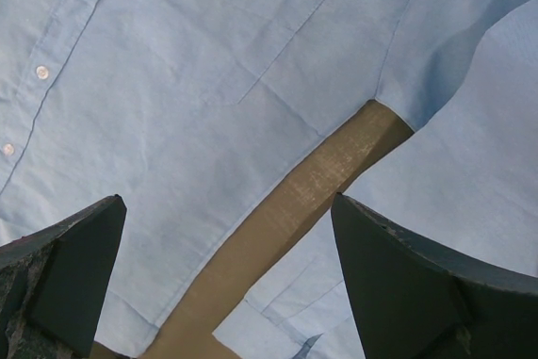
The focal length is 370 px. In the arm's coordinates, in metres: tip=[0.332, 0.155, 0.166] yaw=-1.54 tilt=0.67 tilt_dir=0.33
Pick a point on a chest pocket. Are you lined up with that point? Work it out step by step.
Chest pocket: at (246, 18)
Going straight down, the gripper lands at: (272, 135)
Gap right in the image ≈ -0.021 m
Gap up in the image ≈ 0.088 m
Image right, in the arm's axes = (cos(yaw), sin(yaw)) = (cos(-1.54), sin(-1.54)) = (0.031, -1.000)
Image up, in the arm's axes = (-sin(yaw), cos(yaw)) = (1.000, 0.031)
Move = gap right × image right + gap up × image up = -0.021 × (0.031, -1.000) + 0.088 × (1.000, 0.031) = (0.087, 0.024) m
Target = tip + move = (0.332, 0.155) + (0.087, 0.024) = (0.419, 0.179) m
Length of the move = √(0.087² + 0.024²) = 0.090 m
Lined up (within 0.02 m)? 0.090 ≥ 0.02, so no
